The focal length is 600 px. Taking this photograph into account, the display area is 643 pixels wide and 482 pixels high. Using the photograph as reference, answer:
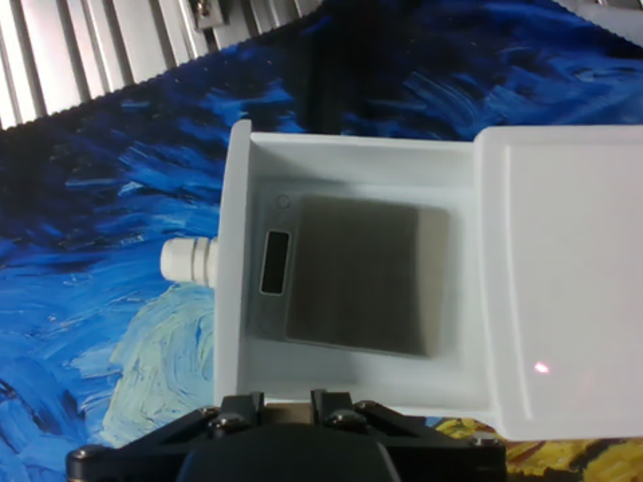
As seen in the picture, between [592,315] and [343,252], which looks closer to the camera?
[592,315]

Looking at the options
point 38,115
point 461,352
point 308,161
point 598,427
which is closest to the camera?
point 598,427

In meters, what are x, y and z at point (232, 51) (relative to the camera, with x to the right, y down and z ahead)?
(-0.079, -0.168, 0.533)

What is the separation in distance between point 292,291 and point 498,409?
147 mm

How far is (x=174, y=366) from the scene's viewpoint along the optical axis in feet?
1.610

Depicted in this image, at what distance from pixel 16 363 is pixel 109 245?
0.118 metres

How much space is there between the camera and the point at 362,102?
1.745 ft

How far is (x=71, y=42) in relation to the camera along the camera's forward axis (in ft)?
1.726

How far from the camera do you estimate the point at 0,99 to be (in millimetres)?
513

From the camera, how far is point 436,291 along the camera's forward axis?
406 millimetres

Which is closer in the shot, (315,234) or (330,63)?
(315,234)

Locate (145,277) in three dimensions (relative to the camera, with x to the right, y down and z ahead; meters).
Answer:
(-0.147, 0.031, 0.499)

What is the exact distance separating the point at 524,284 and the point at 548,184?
56mm

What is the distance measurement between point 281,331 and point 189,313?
0.134 meters

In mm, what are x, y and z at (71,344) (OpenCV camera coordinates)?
(-203, 84, 486)

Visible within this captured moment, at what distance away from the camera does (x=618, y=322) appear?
1.063ft

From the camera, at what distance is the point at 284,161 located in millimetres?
373

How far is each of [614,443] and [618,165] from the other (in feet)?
0.919

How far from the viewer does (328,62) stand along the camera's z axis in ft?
1.757

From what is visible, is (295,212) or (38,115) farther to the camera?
(38,115)

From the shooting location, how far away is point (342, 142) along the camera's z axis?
341mm

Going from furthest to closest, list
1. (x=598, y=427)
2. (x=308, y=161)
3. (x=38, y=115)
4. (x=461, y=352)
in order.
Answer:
(x=38, y=115), (x=461, y=352), (x=308, y=161), (x=598, y=427)

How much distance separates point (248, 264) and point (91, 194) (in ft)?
0.678
